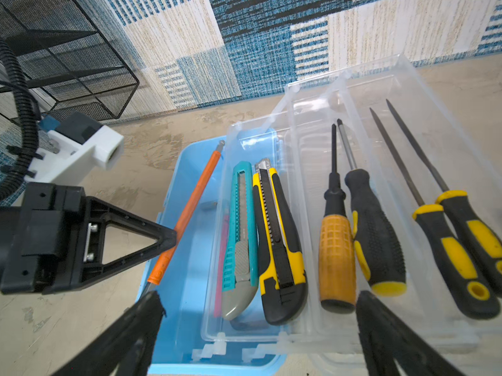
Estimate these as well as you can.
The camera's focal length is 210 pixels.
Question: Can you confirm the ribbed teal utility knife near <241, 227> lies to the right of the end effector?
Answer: No

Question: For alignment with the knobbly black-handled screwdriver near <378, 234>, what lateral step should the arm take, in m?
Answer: 0.07 meters right

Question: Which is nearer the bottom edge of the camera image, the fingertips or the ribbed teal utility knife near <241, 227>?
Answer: The fingertips

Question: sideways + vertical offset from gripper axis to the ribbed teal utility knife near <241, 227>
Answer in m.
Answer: 0.01 meters left and 0.04 meters down

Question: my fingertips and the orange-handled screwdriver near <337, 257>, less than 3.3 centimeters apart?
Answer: No

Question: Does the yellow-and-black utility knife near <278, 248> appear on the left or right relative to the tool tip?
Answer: Right

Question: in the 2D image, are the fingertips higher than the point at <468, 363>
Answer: Yes

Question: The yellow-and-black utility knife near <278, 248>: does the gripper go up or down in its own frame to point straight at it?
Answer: Down

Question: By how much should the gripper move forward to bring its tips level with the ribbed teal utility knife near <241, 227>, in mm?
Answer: ~111 millimeters

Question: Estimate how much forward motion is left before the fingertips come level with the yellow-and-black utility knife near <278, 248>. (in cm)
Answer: ~8 centimeters

